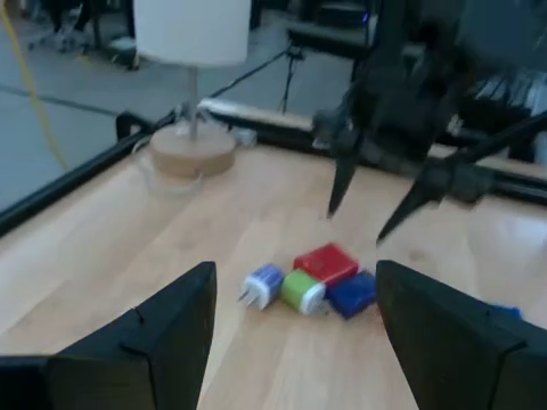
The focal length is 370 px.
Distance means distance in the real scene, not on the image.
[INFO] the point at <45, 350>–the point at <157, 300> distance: 30.2 cm
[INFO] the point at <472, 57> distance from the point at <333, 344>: 27.3 cm
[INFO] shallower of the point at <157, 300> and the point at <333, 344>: the point at <157, 300>
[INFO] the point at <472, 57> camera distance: 30.2 cm
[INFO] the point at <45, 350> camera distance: 30.5 cm
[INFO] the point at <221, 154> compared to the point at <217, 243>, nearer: the point at <217, 243>
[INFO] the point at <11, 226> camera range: 42.4 cm
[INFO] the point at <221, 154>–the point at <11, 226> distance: 29.7 cm
